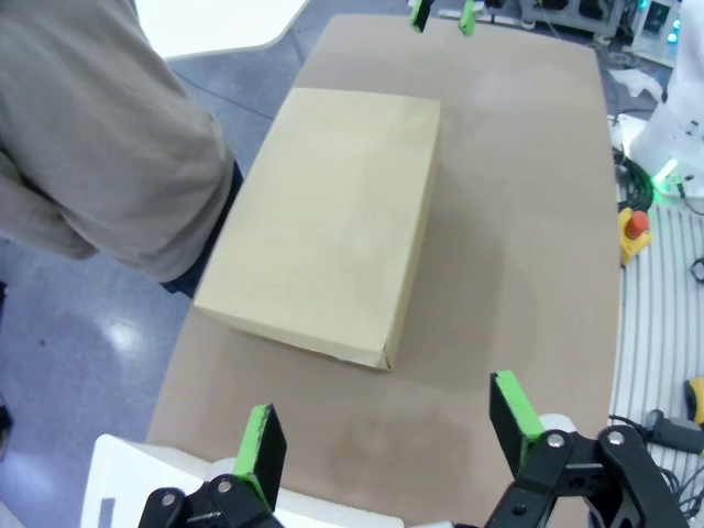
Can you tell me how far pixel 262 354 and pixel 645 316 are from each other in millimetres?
643

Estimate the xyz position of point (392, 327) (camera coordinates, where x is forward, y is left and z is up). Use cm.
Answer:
(38.2, -3.8, -5.5)

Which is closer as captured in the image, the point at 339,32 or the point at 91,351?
the point at 339,32

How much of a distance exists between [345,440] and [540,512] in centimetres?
42.1

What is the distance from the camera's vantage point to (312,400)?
0.485 m

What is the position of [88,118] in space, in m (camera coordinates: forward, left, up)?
(0.440, 0.364, 0.210)

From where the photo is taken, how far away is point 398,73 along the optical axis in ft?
2.246

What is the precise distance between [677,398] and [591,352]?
0.293 m

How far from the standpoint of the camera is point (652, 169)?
2.073 feet

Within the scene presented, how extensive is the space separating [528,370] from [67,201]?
701mm

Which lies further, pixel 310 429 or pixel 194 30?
pixel 194 30

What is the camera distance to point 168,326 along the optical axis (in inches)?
64.40

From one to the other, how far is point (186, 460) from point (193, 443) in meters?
0.075

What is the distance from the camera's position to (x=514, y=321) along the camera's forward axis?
19.03 inches

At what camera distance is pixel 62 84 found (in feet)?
1.237

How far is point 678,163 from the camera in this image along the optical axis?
0.573m

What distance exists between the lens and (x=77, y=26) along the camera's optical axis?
36.9 centimetres

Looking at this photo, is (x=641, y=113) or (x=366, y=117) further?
(x=641, y=113)

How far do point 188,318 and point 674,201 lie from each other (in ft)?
3.080

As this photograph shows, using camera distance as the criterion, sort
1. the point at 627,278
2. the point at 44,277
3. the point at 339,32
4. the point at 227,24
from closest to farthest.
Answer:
the point at 627,278, the point at 339,32, the point at 227,24, the point at 44,277

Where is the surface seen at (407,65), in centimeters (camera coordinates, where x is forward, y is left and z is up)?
(69.0, -10.5, 39.1)

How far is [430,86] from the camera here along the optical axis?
2.163ft

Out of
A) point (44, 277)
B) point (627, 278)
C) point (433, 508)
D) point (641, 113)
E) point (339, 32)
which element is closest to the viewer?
point (433, 508)
